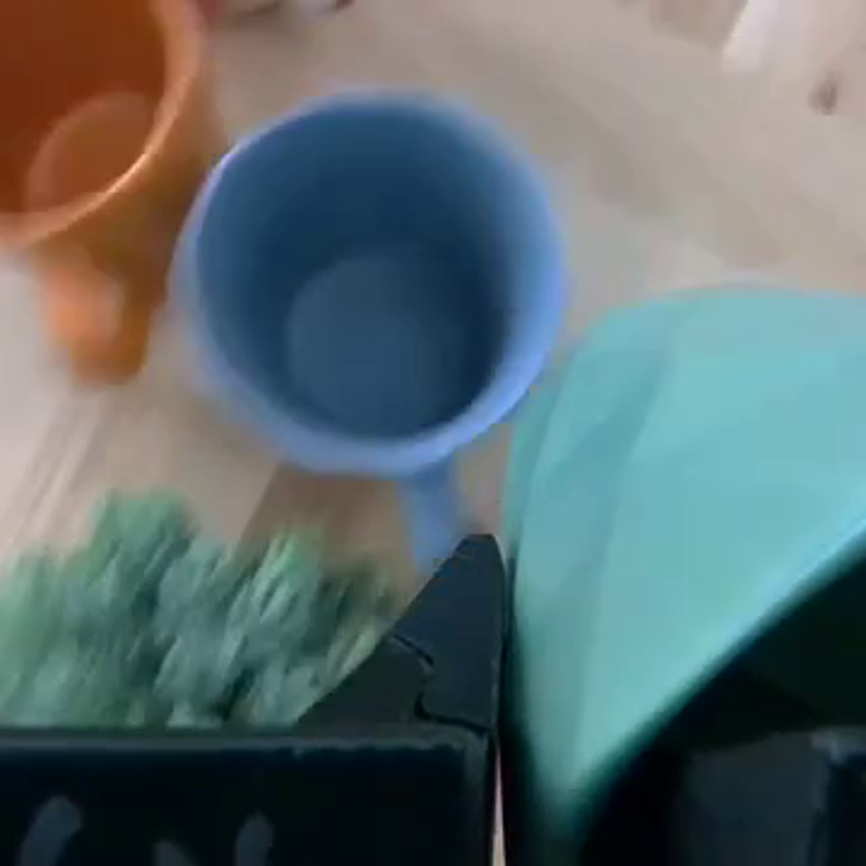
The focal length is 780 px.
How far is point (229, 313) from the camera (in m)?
0.19
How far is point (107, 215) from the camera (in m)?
0.18
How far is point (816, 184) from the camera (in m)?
0.29
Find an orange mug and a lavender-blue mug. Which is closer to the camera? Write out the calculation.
Orange mug: at (15, 107), depth ≈ 22.9 cm
Lavender-blue mug: at (369, 275), depth ≈ 26.8 cm
Depths: 22.9 < 26.8
Closer to the camera: orange mug
